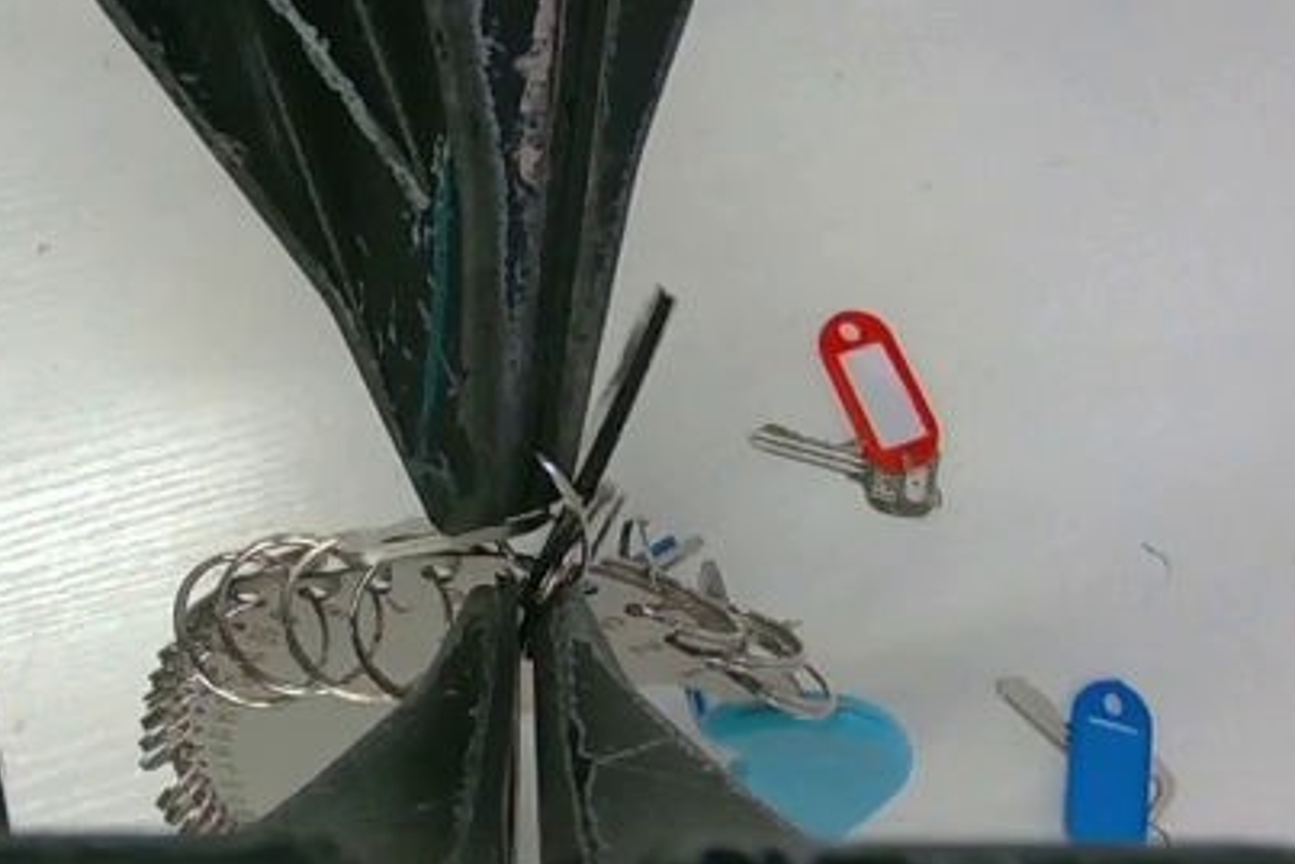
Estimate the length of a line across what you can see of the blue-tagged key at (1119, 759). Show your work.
True size ≈ 2.3 cm
Opposite edges: (1068, 759), (1155, 759)
Apparent size = 1155 - 1068 = 87 px
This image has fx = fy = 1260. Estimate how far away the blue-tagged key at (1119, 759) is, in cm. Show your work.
Distance = focal length × true size / apparent size = 1260 × 2.3 / 87 = 33.3 cm
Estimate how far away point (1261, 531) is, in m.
0.352
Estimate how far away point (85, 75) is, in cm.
34.2
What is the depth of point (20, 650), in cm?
29.8
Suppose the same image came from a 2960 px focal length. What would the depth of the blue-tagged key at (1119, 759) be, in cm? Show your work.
Distance = focal length × true size / apparent size = 2960 × 2.3 / 87 = 78.3 cm
